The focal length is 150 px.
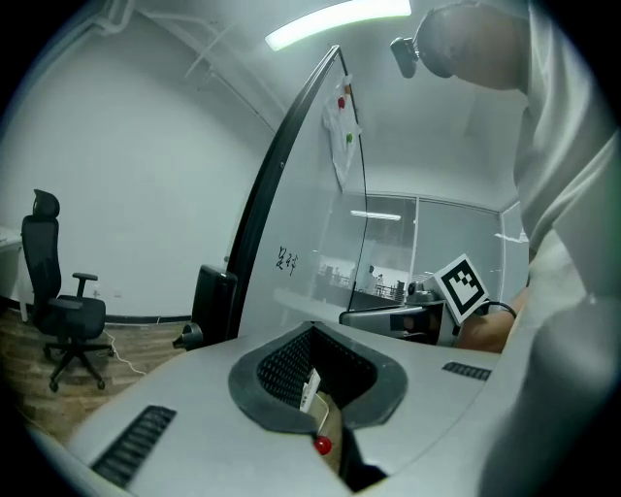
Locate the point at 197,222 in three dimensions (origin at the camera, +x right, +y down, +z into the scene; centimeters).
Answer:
(-137.4, -33.0, 152.4)

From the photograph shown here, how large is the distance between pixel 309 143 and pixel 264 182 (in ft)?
0.354

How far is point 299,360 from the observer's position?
0.264 ft

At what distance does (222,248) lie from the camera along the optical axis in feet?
6.217

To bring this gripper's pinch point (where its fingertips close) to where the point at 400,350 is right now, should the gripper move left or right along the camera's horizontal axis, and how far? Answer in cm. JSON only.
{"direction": "right", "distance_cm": 3.6}

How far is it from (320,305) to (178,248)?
72.44 inches

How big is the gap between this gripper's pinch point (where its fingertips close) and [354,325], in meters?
0.095

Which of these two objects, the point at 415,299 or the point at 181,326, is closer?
the point at 415,299

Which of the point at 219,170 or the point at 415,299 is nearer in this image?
the point at 415,299

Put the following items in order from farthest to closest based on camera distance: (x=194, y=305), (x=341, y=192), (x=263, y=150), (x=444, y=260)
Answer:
(x=263, y=150) > (x=444, y=260) > (x=341, y=192) > (x=194, y=305)

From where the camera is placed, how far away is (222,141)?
5.089ft

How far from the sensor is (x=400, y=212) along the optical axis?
5.723ft

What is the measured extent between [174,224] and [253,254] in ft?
6.185

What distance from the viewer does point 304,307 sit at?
0.267 meters

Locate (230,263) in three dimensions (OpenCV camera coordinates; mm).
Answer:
(-68, 12, 116)

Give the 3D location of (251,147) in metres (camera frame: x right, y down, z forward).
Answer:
(-0.931, -1.653, 1.985)

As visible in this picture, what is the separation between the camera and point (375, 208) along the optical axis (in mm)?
1904

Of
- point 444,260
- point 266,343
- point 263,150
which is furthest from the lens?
point 263,150

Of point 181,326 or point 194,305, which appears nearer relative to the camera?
point 194,305

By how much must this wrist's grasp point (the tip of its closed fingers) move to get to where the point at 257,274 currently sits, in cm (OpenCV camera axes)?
(-6.0, -2.9, 3.1)

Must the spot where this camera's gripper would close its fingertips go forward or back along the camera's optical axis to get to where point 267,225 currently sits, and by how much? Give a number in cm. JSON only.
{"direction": "forward", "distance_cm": 3.1}

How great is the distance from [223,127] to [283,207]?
2413mm

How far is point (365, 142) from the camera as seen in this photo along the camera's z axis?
7.054 feet

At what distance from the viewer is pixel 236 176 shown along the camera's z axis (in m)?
1.870

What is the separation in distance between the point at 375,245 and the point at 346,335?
1926 millimetres

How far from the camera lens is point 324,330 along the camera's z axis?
91 mm

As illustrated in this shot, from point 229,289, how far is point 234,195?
2248 mm
